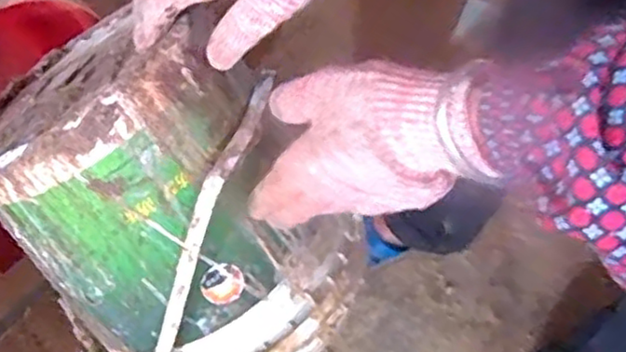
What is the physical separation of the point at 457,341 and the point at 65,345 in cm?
45.2

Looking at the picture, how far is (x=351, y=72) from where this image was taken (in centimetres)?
37.6

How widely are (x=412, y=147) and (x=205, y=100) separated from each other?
153mm

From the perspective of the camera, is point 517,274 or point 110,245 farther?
point 517,274

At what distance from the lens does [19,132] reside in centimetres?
44.8

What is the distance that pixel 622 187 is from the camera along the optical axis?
28.1cm

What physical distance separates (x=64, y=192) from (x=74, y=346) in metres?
0.364

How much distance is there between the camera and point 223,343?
1.629ft

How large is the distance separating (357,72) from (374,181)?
61 millimetres

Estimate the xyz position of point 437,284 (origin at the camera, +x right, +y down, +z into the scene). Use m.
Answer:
(0.142, 0.133, 0.866)

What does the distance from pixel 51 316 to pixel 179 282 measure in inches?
14.25

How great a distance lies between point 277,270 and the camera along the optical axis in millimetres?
496

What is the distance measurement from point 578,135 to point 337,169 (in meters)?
0.137

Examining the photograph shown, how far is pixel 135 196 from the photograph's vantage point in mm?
429

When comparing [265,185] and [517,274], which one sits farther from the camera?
[517,274]

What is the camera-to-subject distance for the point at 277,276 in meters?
0.497

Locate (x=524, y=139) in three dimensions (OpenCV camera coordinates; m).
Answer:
(0.087, -0.016, 0.315)

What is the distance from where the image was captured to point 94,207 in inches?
16.66

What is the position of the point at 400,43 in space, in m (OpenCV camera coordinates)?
(0.116, -0.192, 1.020)

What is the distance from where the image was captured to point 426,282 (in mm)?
873
